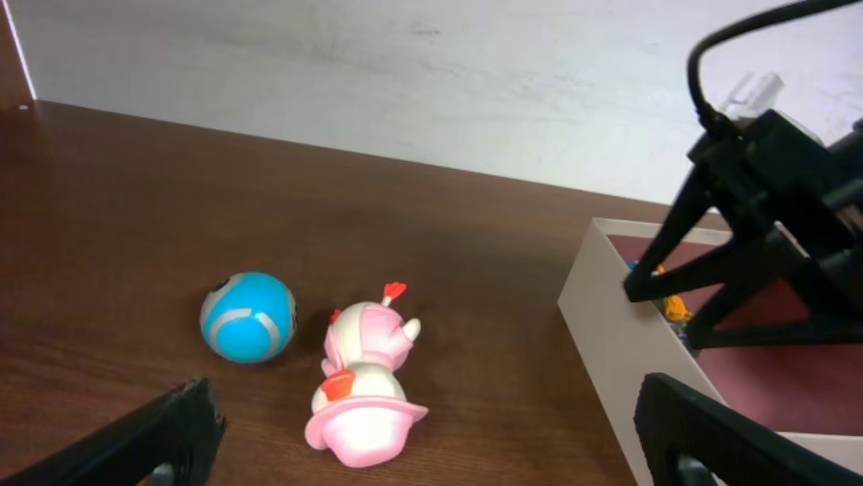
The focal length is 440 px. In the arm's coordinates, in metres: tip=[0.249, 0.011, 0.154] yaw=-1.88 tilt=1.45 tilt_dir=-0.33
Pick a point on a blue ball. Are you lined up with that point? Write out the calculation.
Blue ball: at (250, 304)
Going straight down, the gripper lands: below the picture
Gap right in the picture ≈ -0.094 m
Gap up in the picture ≈ 0.141 m
Picture right, in the arm's axes = (cos(yaw), sin(yaw)) = (cos(-1.88), sin(-1.88)) = (-0.304, -0.953)
Picture up, in the arm's axes = (-sin(yaw), cos(yaw)) = (0.953, -0.304)
Move = gap right × picture right + gap up × picture up = -0.094 × (-0.304, -0.953) + 0.141 × (0.953, -0.304) = (0.163, 0.047) m
Goal = tip + move = (0.249, 0.011) + (0.163, 0.047) = (0.412, 0.058) m
Length of the move = √(0.163² + 0.047²) = 0.170 m
Lined up (within 0.02 m)? 0.170 ≥ 0.02, so no
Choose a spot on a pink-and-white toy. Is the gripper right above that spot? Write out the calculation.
Pink-and-white toy: at (364, 417)
Going straight down, the gripper lands: below the picture
Gap right in the picture ≈ -0.015 m
Gap up in the picture ≈ 0.079 m
Picture right, in the arm's axes = (cos(yaw), sin(yaw)) = (cos(-1.88), sin(-1.88)) = (-0.304, -0.953)
Picture up, in the arm's axes = (-sin(yaw), cos(yaw)) = (0.953, -0.304)
Move = gap right × picture right + gap up × picture up = -0.015 × (-0.304, -0.953) + 0.079 × (0.953, -0.304) = (0.080, -0.010) m
Goal = tip + move = (0.249, 0.011) + (0.080, -0.010) = (0.329, 0.001) m
Length of the move = √(0.080² + (-0.010)²) = 0.081 m
Lined up (within 0.02 m)? 0.081 ≥ 0.02, so no
